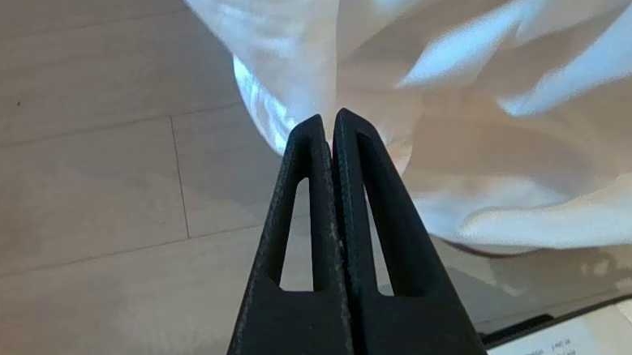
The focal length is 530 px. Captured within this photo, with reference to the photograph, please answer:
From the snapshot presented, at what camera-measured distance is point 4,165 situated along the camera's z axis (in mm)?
732

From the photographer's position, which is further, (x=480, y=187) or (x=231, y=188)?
(x=231, y=188)

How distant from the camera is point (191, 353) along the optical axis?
67.9cm

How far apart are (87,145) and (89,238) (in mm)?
144

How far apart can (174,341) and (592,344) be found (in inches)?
18.63

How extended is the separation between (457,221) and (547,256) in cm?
44.5

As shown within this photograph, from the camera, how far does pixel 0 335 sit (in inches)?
25.91

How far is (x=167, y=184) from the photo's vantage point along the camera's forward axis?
2.461ft

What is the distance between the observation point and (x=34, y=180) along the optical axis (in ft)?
2.393

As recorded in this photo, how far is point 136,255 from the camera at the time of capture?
2.303 ft

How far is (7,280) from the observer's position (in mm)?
678

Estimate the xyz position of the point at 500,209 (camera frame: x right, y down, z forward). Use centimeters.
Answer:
(14.0, 2.4, 40.8)

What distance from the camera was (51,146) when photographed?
2.462 feet

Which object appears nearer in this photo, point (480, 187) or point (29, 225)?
point (480, 187)

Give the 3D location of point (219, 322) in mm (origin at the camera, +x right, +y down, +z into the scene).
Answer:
(-126, 189, 690)

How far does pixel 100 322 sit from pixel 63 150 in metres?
0.256

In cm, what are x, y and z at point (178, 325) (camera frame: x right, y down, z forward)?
(-17.9, 19.2, 68.4)

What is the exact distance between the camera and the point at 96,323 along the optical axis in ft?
2.212

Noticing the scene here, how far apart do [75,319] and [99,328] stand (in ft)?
0.109

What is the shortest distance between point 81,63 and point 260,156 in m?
0.325
